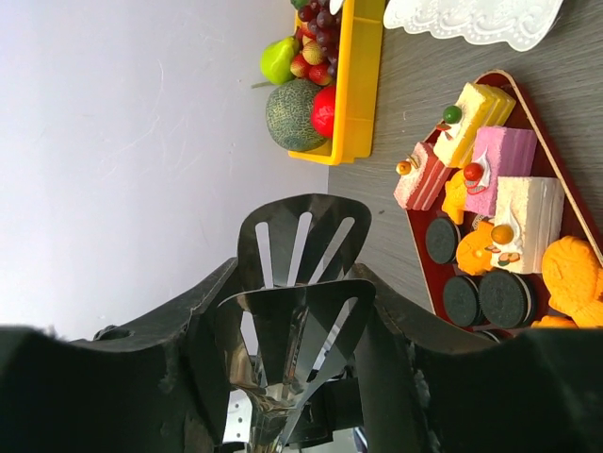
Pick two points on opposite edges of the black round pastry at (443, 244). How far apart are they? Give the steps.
True span ≈ 4.4 cm
Edge pixels: (443, 217), (443, 263)
Apparent span = 263 - 217 = 46 px
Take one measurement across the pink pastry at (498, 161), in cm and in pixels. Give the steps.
True span ≈ 6.3 cm
Edge pixels: (485, 215), (507, 128)
Apparent span = sqrt((507 - 485)^2 + (215 - 128)^2) = 90 px
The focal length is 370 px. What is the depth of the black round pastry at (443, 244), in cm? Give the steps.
Depth = focal length * true span / apparent span = 370 * 4.4 / 46 = 35.4 cm
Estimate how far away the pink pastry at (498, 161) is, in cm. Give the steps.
Depth = focal length * true span / apparent span = 370 * 6.3 / 90 = 25.9 cm
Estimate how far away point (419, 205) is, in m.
0.379
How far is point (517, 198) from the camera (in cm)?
24.6
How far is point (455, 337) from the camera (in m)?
0.073
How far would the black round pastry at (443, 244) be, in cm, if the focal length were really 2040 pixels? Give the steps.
Depth = focal length * true span / apparent span = 2040 * 4.4 / 46 = 195.1 cm
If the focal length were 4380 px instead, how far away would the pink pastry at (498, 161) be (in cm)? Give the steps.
Depth = focal length * true span / apparent span = 4380 * 6.3 / 90 = 306.6 cm
